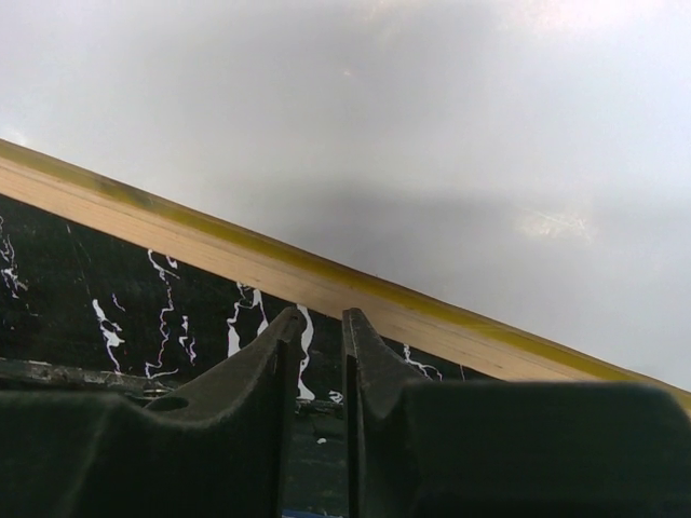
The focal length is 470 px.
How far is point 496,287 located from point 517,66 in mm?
63

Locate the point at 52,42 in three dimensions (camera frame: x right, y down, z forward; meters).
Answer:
(-0.087, -0.065, 0.138)

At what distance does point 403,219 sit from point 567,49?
0.06 meters

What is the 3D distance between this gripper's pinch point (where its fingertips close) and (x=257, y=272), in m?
0.03

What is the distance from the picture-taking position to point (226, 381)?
86mm

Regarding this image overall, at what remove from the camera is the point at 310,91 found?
127 millimetres

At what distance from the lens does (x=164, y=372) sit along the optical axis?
0.22m

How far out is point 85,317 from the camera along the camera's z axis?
0.22 metres

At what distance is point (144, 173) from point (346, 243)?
6.9cm

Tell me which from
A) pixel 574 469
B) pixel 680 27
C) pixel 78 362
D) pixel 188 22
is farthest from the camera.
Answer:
pixel 78 362

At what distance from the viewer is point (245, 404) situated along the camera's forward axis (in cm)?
7.5

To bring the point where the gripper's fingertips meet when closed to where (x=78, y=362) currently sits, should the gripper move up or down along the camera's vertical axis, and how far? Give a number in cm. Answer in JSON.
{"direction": "down", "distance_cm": 3.3}

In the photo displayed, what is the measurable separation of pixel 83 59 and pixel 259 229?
0.237ft

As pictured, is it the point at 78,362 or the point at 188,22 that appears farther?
the point at 78,362

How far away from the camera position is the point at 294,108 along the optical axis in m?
0.13

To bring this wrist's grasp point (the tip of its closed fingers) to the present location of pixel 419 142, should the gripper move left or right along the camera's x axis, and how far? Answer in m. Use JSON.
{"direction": "right", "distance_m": 0.029}

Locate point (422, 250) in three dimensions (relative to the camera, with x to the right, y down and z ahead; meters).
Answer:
(0.023, -0.002, 0.142)

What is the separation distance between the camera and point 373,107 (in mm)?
126

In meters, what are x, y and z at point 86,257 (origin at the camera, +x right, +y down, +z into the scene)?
(-0.111, -0.001, 0.199)

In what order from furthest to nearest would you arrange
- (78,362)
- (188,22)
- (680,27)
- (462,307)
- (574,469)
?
1. (78,362)
2. (462,307)
3. (188,22)
4. (680,27)
5. (574,469)

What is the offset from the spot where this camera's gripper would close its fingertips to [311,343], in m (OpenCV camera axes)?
(-0.006, 0.016, 0.048)

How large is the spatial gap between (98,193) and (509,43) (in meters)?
0.13

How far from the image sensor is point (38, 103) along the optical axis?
14.8cm

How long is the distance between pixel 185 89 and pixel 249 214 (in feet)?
0.14

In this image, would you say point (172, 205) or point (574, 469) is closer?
point (574, 469)

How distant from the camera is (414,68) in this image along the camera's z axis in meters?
0.12

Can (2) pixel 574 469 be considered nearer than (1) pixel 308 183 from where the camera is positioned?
Yes
